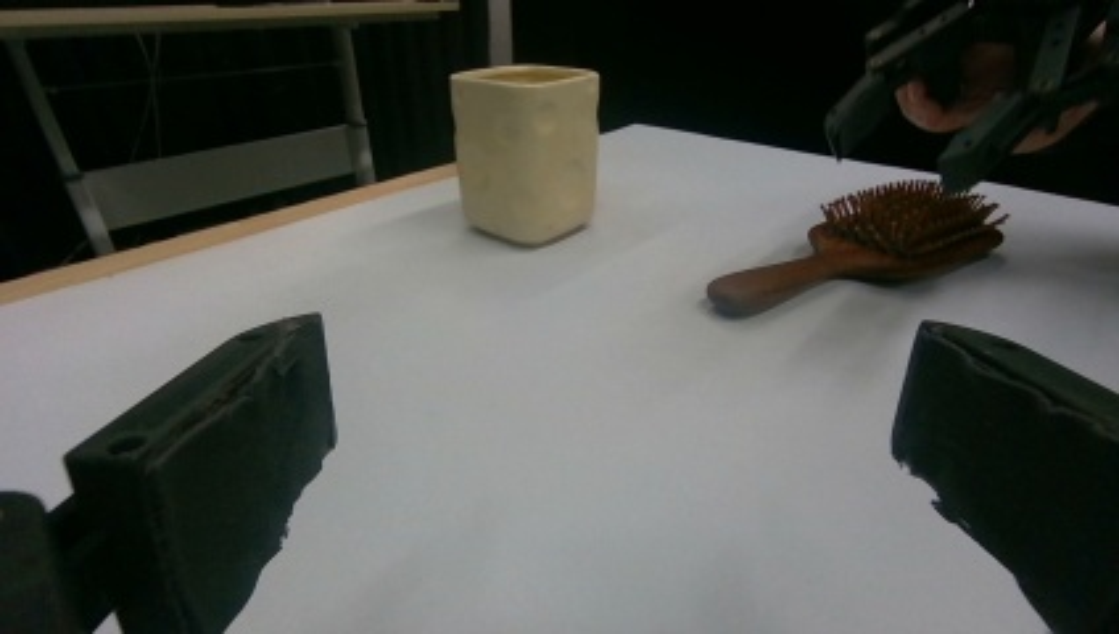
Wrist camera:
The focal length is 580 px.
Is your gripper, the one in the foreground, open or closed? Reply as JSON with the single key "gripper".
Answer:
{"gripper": "open"}
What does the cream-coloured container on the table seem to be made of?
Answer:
It seems to be made of glazed ceramic.
Hey, how wide's the cup at 526,151? Measure in mm. Format: JSON
Answer:
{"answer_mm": 100}
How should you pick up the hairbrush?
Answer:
Grasp it firmly by its handle and avoid pressing on the bristles.
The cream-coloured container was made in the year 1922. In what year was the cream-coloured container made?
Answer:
The cream-coloured container was made in 1922.
what depth is the cup at 526,151 at
Measure in mm. Format: JSON
Answer:
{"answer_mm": 366}
